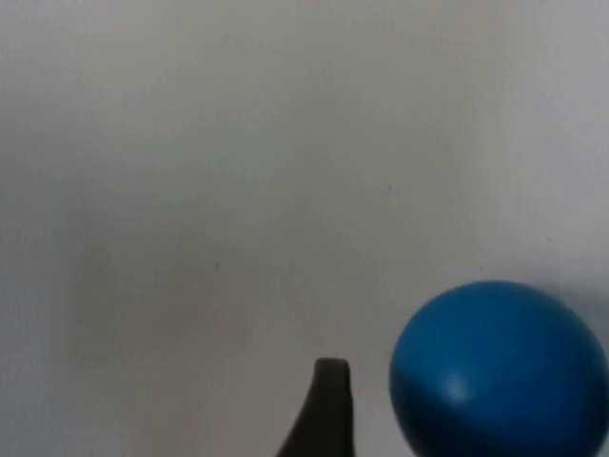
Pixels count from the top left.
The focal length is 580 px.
- Compute the depth of the spot at (505, 306) in camera coordinates.
[A] 169 mm [B] 109 mm [C] 260 mm [D] 71 mm
- [B] 109 mm
- Work out how far the spot at (340, 424) is from the spot at (568, 14).
[A] 108 mm [B] 202 mm [C] 57 mm
- [A] 108 mm
- what is distance of the spot at (367, 340) to the camera
[A] 287 mm [B] 145 mm
- [B] 145 mm
